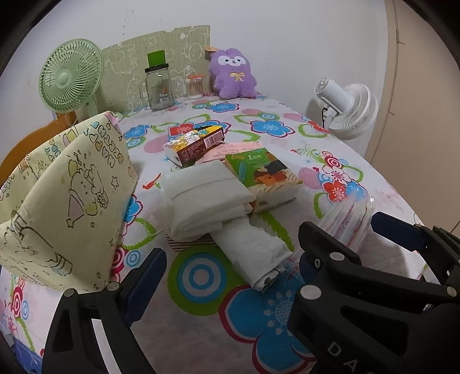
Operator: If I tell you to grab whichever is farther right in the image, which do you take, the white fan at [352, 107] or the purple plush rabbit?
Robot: the white fan
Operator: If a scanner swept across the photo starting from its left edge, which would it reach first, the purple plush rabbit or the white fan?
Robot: the purple plush rabbit
